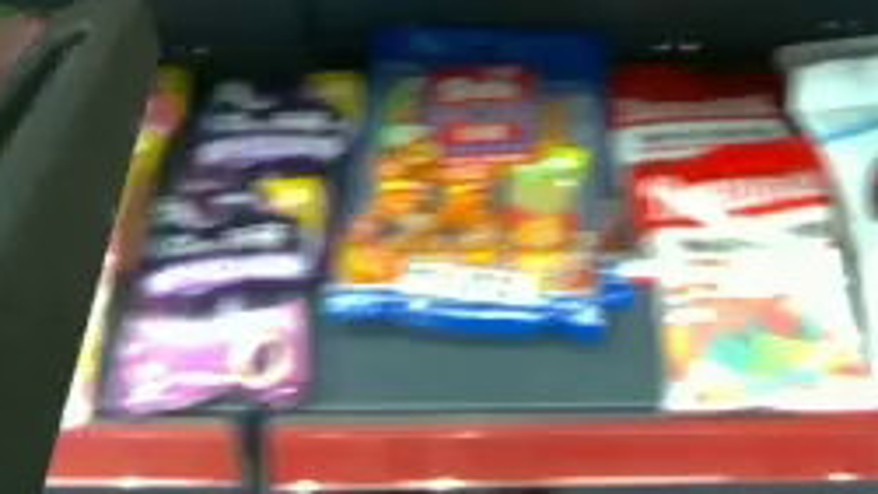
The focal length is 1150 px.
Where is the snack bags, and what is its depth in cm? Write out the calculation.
Location: (470, 180)
Endpoints: (356, 170), (607, 195)
Size in pixels = sqrt((607 - 356)^2 + (195 - 170)^2) = 252 px
True size: about 16.0 cm
Depth = focal length * true size / size in pixels = 1150 * 16.0 / 252 = 73.0 cm
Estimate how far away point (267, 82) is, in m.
0.81
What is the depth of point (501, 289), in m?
0.68
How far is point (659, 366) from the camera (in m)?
0.67
